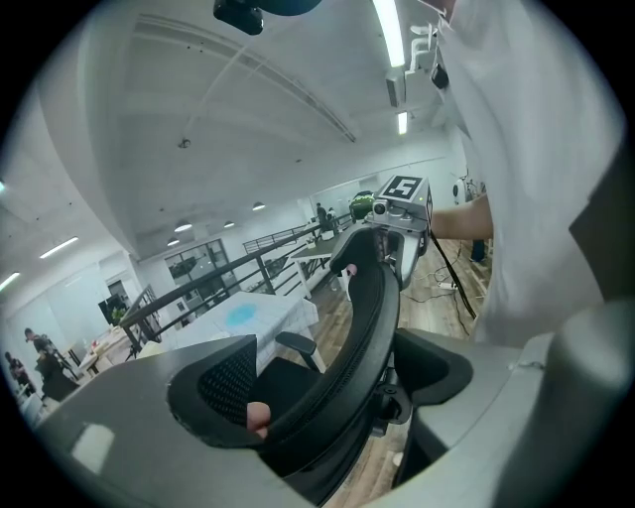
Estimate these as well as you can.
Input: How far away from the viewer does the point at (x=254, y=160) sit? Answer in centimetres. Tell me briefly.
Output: Looking through the camera, the point at (x=254, y=160) is about 354.3 cm away.
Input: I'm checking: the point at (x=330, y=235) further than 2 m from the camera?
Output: Yes
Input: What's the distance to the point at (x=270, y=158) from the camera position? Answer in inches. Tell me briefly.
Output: Measured from the camera, the point at (x=270, y=158) is 148.5 in away.
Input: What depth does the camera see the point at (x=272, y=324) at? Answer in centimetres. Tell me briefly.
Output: The camera sees the point at (x=272, y=324) at a depth of 71.4 cm.
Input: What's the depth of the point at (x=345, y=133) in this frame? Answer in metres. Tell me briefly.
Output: Seen from the camera, the point at (x=345, y=133) lies at a depth of 3.443 m.
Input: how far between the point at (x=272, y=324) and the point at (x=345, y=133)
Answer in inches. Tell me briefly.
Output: The 3D distance between the point at (x=272, y=324) and the point at (x=345, y=133) comes to 185.8 in.
